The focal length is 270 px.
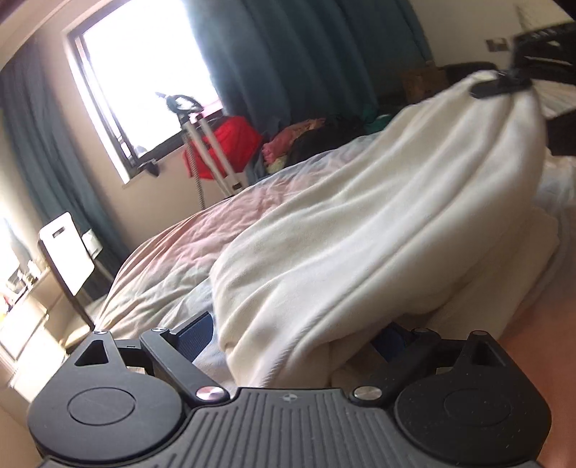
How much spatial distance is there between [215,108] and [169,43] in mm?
648

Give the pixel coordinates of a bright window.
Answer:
(144, 76)

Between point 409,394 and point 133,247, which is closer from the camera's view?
point 409,394

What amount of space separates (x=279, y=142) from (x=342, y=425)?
140.4cm

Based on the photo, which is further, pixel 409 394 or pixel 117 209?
pixel 117 209

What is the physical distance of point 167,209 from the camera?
1.636 m

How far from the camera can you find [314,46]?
1.310m

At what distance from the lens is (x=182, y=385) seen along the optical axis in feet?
0.206

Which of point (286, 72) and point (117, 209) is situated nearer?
point (286, 72)

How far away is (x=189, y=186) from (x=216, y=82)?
67.3 cm

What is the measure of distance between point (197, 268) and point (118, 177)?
1.595 metres

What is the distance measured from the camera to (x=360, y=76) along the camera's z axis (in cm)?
140.4

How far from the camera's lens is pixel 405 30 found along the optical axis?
1.291 metres

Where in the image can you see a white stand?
(212, 151)

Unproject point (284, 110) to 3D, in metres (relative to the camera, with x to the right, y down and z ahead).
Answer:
(-0.031, -0.801, 1.428)

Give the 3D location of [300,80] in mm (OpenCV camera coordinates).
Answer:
(63, -1012, 1397)

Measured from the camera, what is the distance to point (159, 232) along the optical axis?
1.677 meters

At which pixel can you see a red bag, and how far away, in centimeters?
[230, 140], 122.4 centimeters

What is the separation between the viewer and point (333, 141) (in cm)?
104.3

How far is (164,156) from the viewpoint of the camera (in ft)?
5.045
